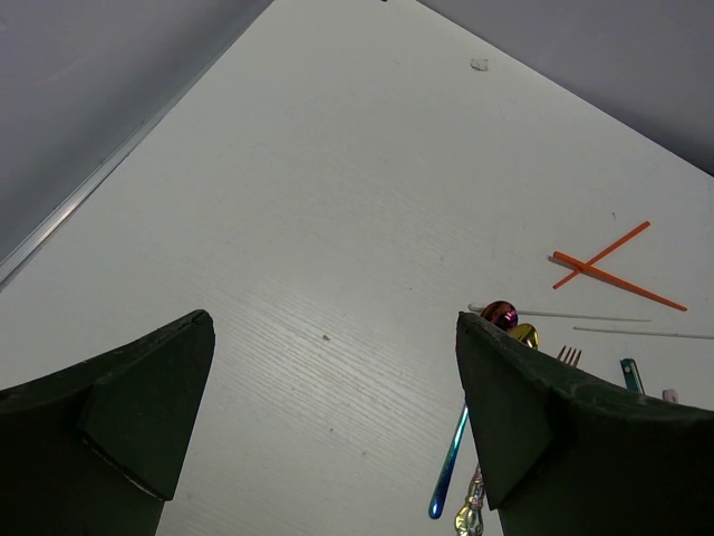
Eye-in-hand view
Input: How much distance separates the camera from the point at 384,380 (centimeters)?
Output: Approximately 40 centimeters.
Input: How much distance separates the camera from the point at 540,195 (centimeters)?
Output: Approximately 53 centimeters.
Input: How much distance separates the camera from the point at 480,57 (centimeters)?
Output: Approximately 60 centimeters.
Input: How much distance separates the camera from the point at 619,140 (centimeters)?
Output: Approximately 61 centimeters.
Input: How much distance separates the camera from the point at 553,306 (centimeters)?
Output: Approximately 48 centimeters.
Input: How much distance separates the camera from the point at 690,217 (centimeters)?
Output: Approximately 58 centimeters.
